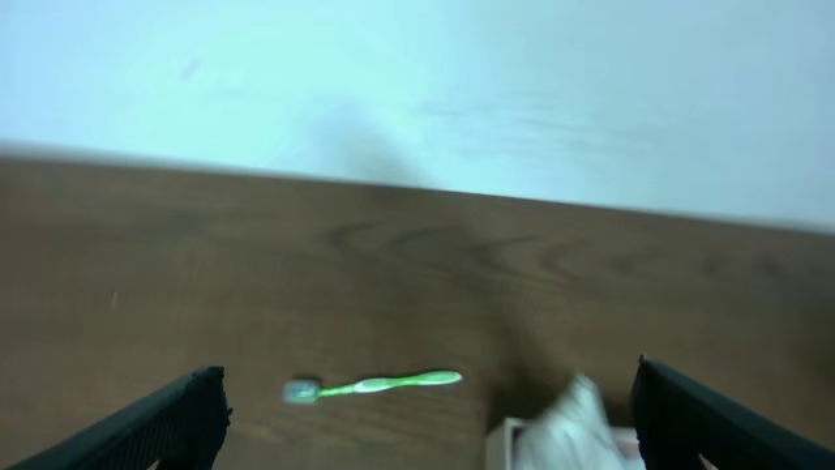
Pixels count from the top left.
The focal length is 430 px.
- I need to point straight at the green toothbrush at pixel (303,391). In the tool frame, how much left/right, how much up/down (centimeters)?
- Shift 12.6cm to the left and 27.5cm down.
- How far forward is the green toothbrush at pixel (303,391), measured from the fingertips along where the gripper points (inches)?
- 10.3in from the fingertips.
